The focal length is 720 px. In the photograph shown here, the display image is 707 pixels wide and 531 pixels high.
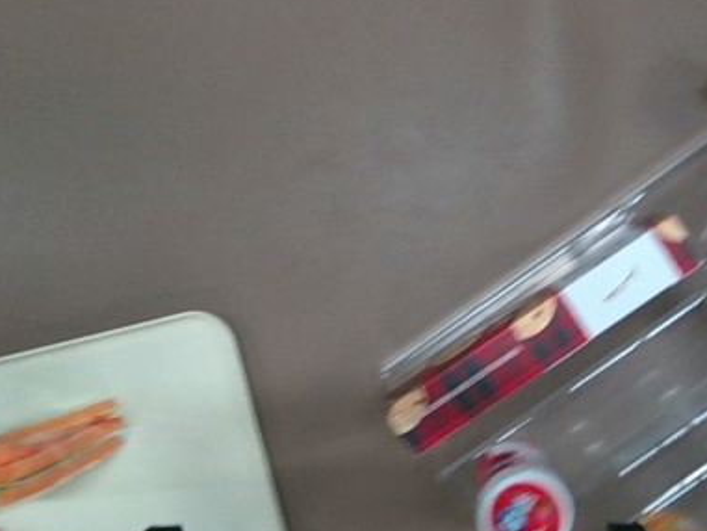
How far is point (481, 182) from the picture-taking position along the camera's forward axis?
0.583 meters

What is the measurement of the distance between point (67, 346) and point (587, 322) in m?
0.423

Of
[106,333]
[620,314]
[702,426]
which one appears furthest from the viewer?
[106,333]

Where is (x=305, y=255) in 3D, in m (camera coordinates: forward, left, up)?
(0.602, 0.038, 0.008)

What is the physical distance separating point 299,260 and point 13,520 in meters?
0.325

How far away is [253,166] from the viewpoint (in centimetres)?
60.7

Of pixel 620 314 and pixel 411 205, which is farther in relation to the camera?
pixel 411 205

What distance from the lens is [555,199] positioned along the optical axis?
1.888ft

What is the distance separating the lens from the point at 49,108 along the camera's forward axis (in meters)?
0.627

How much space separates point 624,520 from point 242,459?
1.058 feet

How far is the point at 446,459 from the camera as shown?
58.7 cm

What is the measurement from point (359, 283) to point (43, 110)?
29.7 centimetres

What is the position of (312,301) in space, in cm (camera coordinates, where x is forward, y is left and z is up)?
(60.1, 3.2, -3.0)

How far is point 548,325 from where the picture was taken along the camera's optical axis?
1.535ft

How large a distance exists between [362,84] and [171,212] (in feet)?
0.622

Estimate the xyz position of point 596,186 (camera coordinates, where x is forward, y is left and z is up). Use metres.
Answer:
(0.571, -0.200, 0.065)

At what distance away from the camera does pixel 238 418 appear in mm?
607

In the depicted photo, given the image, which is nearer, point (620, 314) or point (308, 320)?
point (620, 314)

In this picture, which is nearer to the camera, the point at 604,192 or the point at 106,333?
the point at 604,192

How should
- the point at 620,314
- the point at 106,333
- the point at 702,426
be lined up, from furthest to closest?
1. the point at 106,333
2. the point at 702,426
3. the point at 620,314

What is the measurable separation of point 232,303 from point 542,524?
314 mm

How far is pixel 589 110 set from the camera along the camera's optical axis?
572mm

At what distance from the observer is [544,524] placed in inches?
16.13
